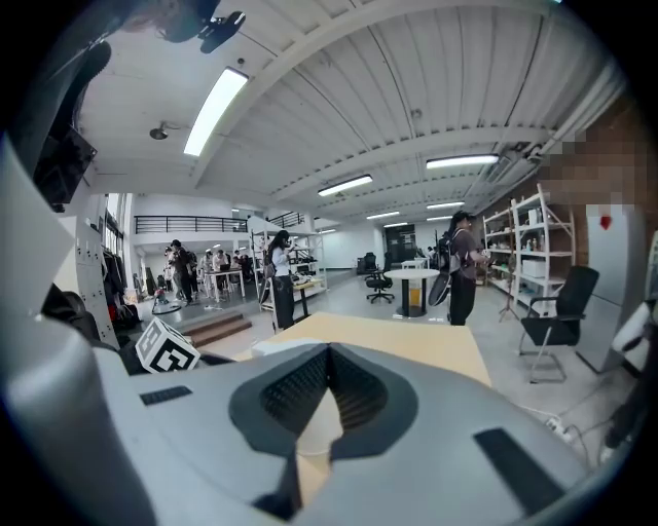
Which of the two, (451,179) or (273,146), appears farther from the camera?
(451,179)

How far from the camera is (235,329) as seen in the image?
235.6 centimetres

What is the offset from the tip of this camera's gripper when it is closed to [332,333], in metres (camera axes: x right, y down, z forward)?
(0.019, 0.349, 0.758)

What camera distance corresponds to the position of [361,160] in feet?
7.799

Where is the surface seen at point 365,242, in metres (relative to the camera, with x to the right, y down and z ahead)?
(1.248, -0.780, 5.431)

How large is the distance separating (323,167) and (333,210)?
245.6 cm

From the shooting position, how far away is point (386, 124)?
1.600m

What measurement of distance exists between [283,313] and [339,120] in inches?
111.52

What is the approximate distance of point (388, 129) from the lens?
5.590 feet

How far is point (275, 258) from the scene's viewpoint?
2.205 metres

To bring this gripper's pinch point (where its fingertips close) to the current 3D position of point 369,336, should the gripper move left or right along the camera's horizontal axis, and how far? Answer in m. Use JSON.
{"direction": "right", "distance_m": 0.220}

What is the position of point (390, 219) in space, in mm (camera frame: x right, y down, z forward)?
(2127, -1625, 5223)

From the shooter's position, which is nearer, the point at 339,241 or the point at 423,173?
the point at 423,173

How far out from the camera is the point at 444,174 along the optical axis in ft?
9.357

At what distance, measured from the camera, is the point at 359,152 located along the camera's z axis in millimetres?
2275

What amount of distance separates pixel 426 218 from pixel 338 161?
3778 mm

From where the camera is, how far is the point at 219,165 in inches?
79.42

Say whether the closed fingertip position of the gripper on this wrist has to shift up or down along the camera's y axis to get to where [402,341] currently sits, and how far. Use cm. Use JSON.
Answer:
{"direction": "down", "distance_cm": 33.3}

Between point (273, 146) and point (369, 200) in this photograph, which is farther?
point (369, 200)

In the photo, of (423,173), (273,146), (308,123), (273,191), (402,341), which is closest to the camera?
(402,341)

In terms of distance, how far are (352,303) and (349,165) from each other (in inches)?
113.44

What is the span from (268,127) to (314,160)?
1057 mm

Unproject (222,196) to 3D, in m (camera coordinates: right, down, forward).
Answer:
(-2.268, -1.435, 2.734)

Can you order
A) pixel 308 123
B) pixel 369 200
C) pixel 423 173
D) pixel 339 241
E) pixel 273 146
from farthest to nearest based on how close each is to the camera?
pixel 339 241 → pixel 369 200 → pixel 423 173 → pixel 273 146 → pixel 308 123

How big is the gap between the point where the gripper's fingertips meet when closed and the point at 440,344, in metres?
0.791

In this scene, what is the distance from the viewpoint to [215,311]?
2.864 m

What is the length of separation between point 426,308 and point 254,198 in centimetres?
444.5
